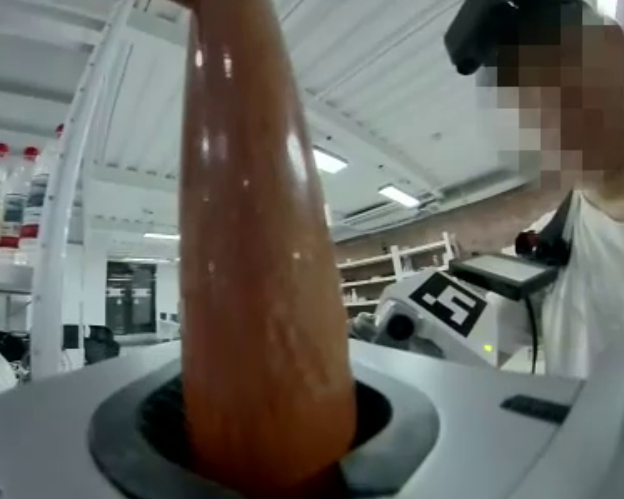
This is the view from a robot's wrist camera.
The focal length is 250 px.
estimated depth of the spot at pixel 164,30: 0.87 metres
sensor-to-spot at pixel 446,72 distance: 1.74 metres
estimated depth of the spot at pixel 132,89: 1.28 metres
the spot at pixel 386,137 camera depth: 2.68 metres
